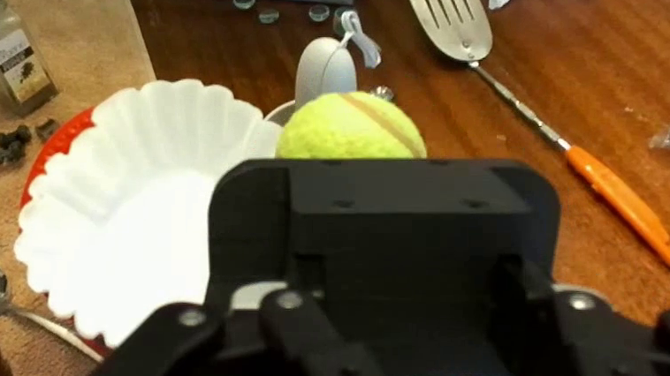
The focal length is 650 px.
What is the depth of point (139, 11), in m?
0.629
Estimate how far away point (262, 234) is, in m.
0.163
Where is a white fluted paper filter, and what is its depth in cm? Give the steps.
Pixel: (111, 244)
Edges: (75, 326), (195, 80)
Apparent size = √((195 - 75)² + (326 - 80)²) = 274 px
Actual size ≈ 14.9 cm
Depth = focal length · actual size / apparent size = 650 · 14.9 / 274 = 35.3 cm
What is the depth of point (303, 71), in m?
0.388
